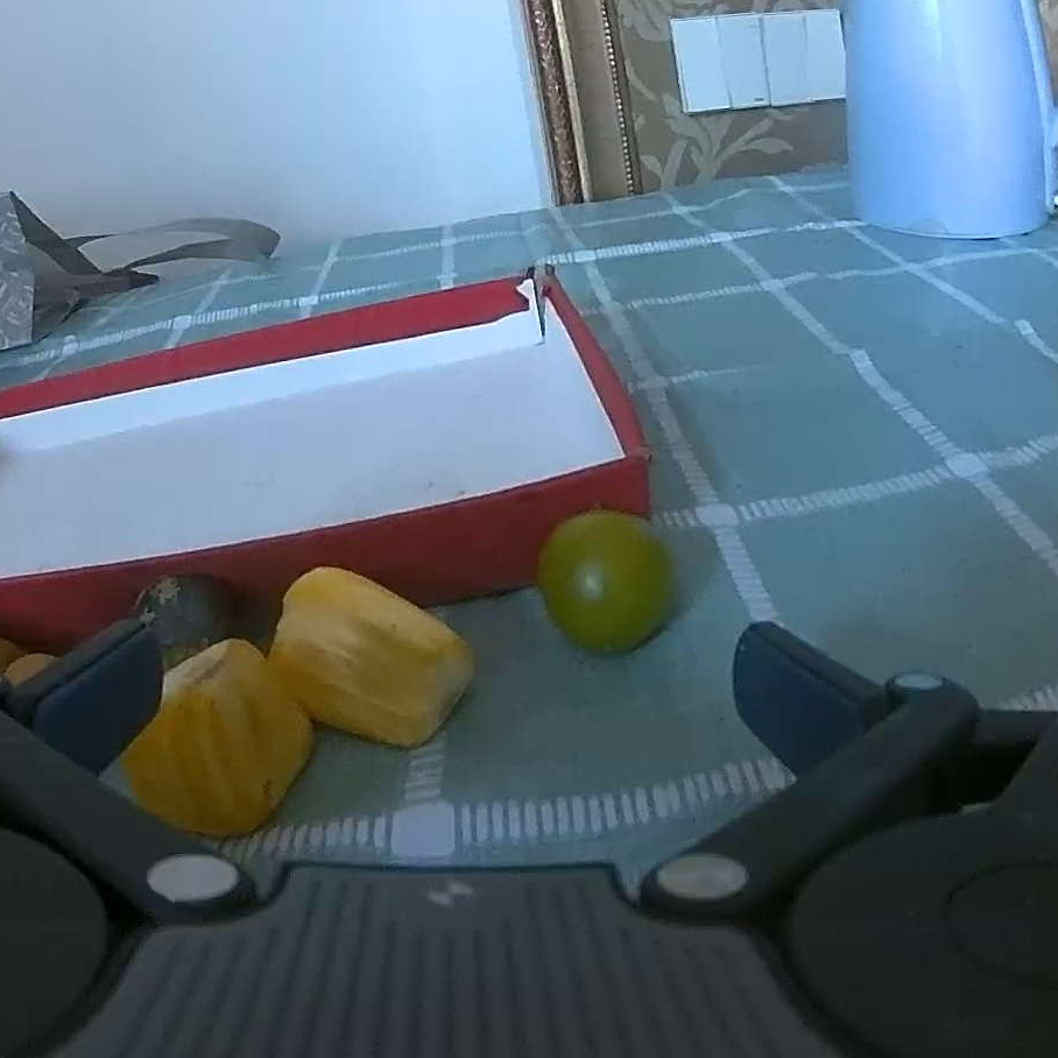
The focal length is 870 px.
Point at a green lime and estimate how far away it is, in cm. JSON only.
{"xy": [605, 575], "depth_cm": 20.6}
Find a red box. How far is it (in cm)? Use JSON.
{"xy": [120, 470], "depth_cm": 37.1}
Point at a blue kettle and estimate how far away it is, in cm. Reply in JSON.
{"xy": [954, 117], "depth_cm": 45.6}
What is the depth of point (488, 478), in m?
0.309
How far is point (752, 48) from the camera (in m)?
0.723
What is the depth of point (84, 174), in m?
0.848
